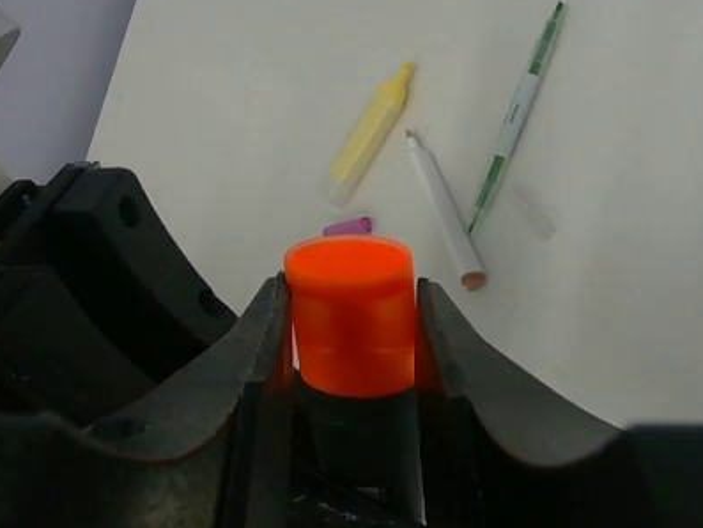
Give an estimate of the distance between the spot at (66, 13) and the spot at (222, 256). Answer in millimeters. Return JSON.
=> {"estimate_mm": 347}
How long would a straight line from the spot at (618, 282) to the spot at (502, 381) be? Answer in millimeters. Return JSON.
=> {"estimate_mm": 258}
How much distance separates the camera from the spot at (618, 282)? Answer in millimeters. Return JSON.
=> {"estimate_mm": 328}
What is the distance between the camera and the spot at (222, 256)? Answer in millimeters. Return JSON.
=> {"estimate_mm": 516}
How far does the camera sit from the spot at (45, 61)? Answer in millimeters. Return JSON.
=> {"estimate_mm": 669}
